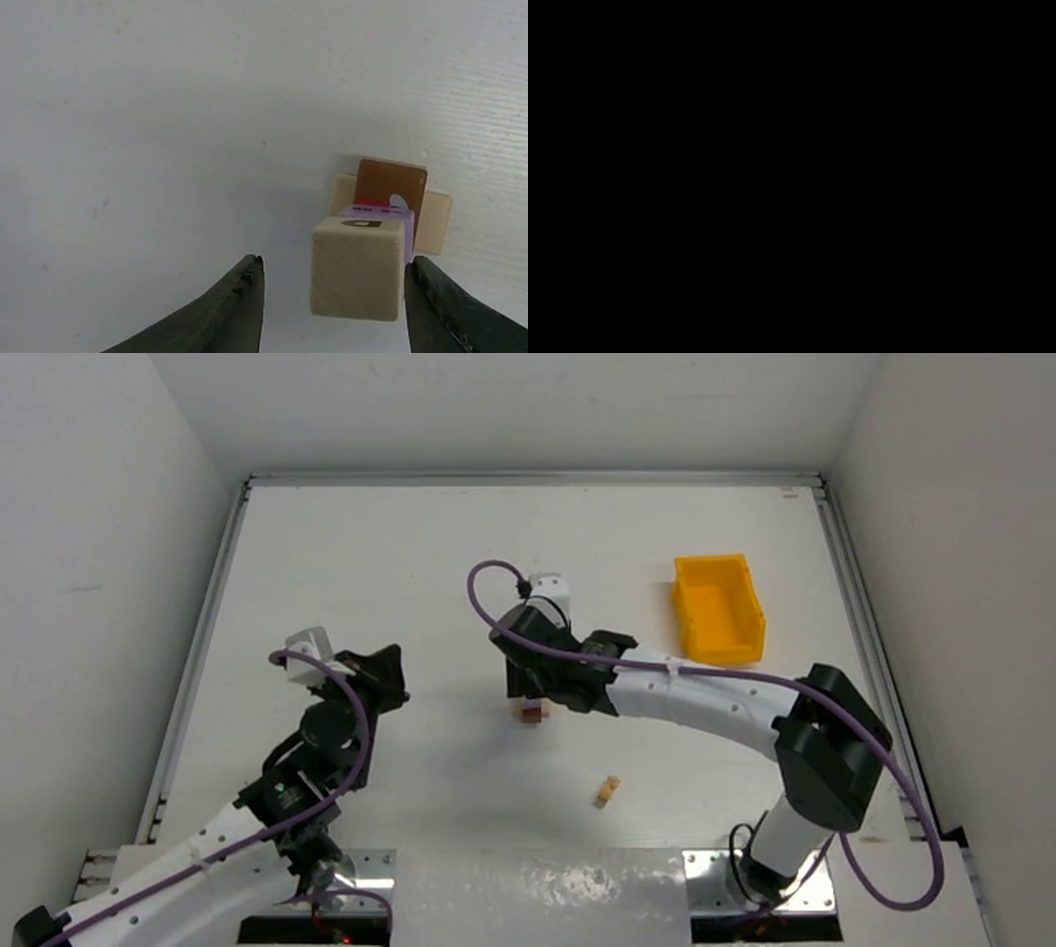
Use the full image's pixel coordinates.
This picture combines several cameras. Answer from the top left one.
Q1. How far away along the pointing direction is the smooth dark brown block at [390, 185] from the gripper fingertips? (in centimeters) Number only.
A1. 6.9

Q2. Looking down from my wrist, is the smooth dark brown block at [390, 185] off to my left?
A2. no

